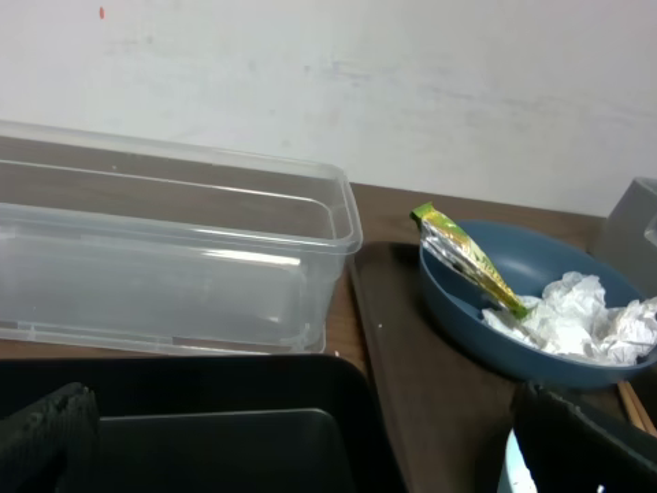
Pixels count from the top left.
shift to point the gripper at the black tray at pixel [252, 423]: 3.1 cm left; 14.4 cm down
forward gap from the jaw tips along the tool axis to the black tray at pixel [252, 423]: 12.6 cm
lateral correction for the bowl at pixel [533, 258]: right
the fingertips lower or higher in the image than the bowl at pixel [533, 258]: lower
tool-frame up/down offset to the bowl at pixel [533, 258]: 13.6 cm down
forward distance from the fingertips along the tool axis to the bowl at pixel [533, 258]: 33.0 cm
